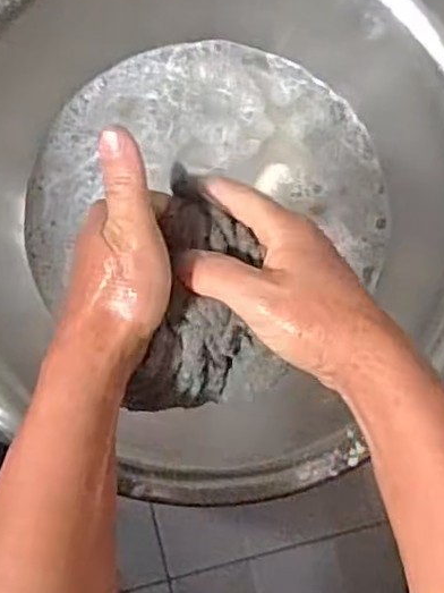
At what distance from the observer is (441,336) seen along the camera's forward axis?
1.917ft

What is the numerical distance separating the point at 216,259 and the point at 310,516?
364 millimetres

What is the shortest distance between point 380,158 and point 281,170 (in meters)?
0.093

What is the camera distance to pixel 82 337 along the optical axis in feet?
1.266

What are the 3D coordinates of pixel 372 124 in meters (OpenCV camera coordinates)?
(0.141, -0.162, 0.675)

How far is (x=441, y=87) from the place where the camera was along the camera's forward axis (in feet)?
1.896

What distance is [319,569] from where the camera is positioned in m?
0.689

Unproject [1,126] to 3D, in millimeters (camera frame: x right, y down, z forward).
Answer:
(-190, -147, 612)

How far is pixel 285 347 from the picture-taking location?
0.397 m

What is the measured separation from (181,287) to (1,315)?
0.233m

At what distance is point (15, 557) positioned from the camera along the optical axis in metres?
0.349

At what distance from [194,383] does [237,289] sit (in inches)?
2.97

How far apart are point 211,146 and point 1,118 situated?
0.195m

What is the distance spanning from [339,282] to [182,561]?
1.287ft

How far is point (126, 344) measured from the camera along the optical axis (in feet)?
1.285

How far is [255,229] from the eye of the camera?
1.419ft

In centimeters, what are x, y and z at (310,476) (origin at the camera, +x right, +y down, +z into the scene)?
(6.6, 13.3, 55.4)

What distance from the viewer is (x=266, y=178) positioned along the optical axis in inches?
26.93
